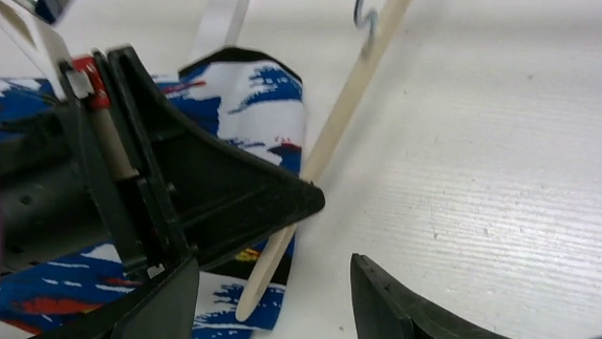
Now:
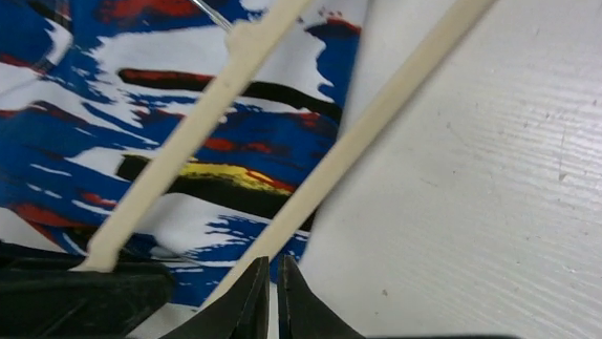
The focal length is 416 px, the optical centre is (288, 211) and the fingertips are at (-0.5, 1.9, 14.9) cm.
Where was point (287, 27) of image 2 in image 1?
[256, 149]
